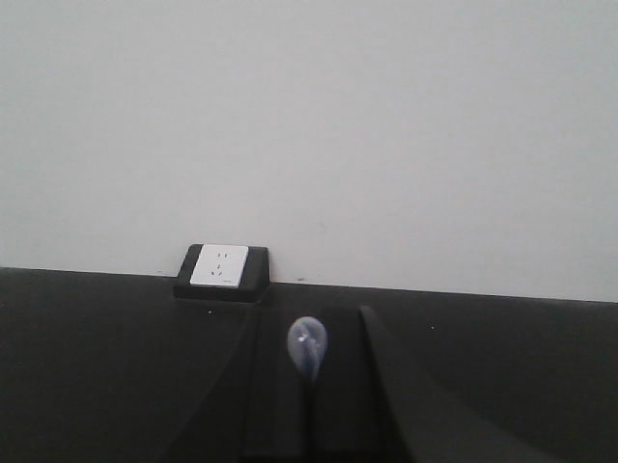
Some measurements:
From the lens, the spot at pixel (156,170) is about eighty-three centimetres away.
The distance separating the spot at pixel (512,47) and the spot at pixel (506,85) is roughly five centimetres.
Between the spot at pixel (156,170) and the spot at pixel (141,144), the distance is five centimetres.
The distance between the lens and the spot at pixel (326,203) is seventy-nine centimetres.
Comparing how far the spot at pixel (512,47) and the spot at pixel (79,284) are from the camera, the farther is the spot at pixel (79,284).
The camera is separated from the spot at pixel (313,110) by seventy-five centimetres.
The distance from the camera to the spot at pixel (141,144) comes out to eighty-two centimetres.
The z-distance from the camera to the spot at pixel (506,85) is seventy centimetres.
